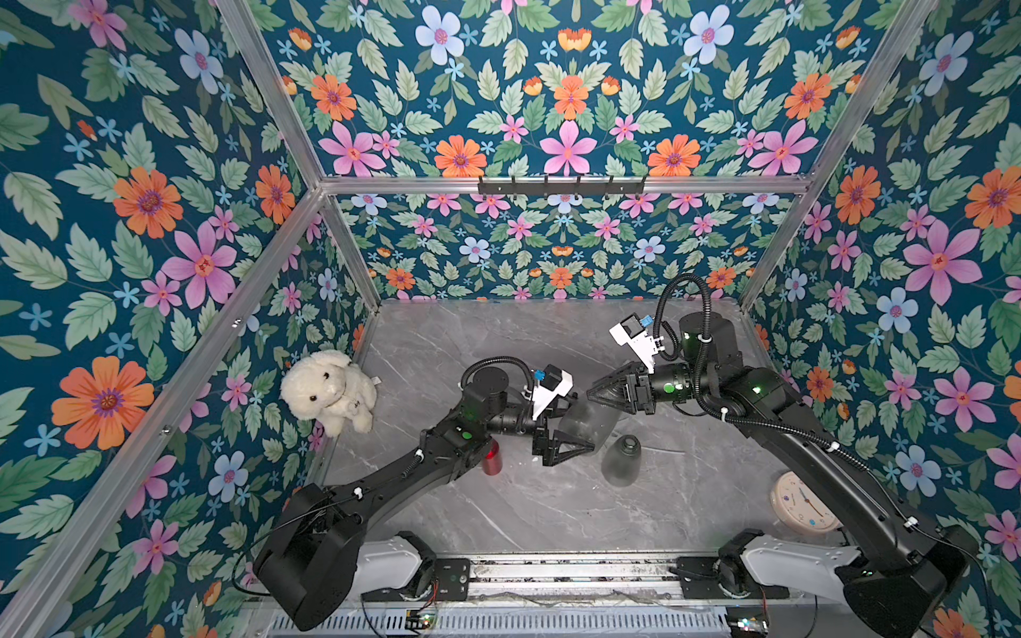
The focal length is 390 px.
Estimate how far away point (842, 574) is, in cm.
46.4
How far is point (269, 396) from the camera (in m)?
0.815
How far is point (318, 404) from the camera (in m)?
0.841
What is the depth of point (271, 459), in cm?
82.0
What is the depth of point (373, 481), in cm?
48.5
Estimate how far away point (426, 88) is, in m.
0.796
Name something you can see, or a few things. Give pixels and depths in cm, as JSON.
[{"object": "aluminium base rail", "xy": [473, 582], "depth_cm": 76.2}, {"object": "aluminium frame", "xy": [105, 495], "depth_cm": 47.9}, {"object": "black hook rail", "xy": [514, 188], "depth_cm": 94.3}, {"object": "white plush teddy bear", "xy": [327, 388], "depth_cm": 83.6}]
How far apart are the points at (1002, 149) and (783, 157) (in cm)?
39.0
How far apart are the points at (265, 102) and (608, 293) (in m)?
0.962
